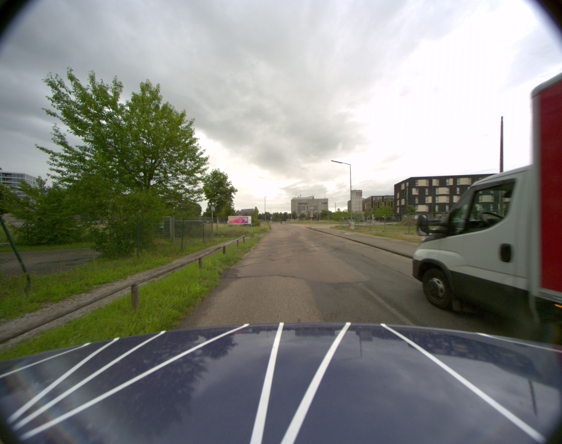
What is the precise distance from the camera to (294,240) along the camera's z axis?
15652mm

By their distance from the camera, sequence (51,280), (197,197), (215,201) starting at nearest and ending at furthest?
1. (51,280)
2. (197,197)
3. (215,201)

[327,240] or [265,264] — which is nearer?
[265,264]

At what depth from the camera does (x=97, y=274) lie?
21.3 ft

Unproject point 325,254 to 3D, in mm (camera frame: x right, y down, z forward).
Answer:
(2085, 1460, 9461)

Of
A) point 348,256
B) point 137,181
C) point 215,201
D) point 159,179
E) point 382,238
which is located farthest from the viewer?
point 215,201

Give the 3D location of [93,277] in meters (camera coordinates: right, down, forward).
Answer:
(-5.10, 1.44, 5.33)

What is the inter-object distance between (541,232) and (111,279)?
26.9 feet

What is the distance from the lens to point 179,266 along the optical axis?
306 inches

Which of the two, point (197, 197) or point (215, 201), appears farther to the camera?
point (215, 201)

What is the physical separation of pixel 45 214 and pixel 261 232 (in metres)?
17.9

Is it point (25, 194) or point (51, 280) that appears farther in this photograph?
point (25, 194)

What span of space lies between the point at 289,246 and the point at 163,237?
11641 mm

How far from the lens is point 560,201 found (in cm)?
194

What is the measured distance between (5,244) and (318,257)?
338 inches

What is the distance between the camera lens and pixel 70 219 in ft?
46.0

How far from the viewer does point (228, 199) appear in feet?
70.2

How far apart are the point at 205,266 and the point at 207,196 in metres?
14.9

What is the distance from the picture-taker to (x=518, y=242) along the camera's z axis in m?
2.20

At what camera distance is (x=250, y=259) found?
8.86 meters

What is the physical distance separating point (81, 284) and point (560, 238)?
8.73m

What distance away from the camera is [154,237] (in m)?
8.87

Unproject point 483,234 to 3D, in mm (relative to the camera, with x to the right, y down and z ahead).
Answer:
(2328, 114, 2279)
